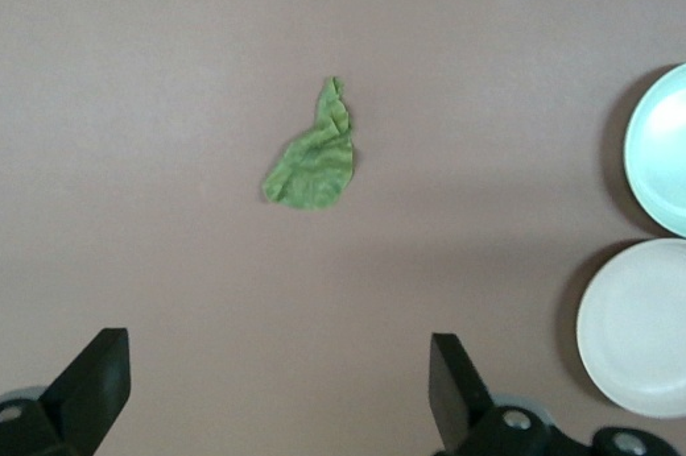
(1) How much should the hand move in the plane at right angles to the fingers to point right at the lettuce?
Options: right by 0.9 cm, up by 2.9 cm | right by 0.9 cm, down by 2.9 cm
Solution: right by 0.9 cm, up by 2.9 cm
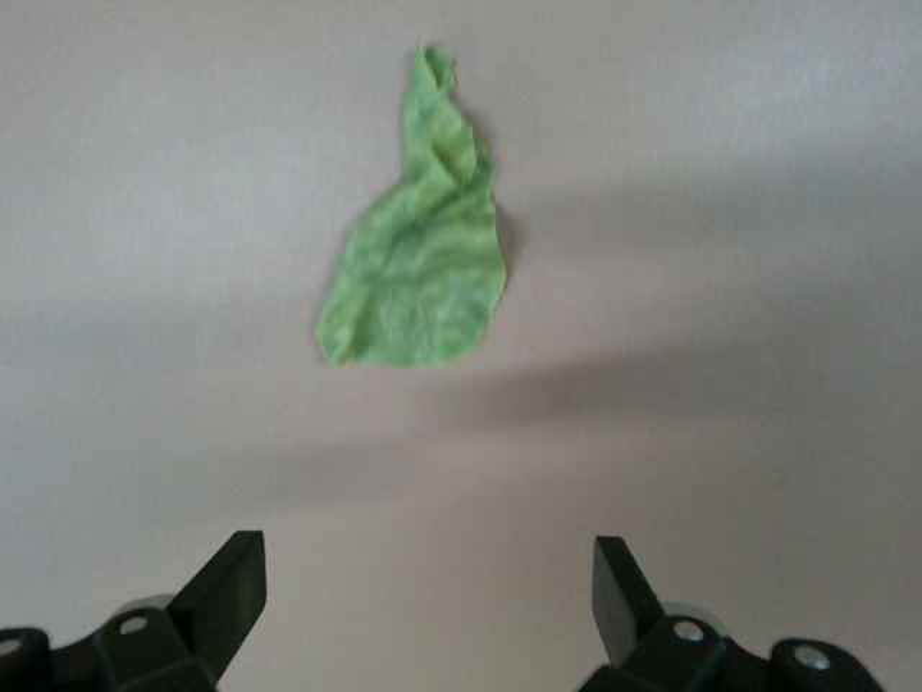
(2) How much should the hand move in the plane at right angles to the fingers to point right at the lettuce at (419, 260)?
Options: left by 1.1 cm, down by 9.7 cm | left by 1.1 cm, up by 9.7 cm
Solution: left by 1.1 cm, up by 9.7 cm
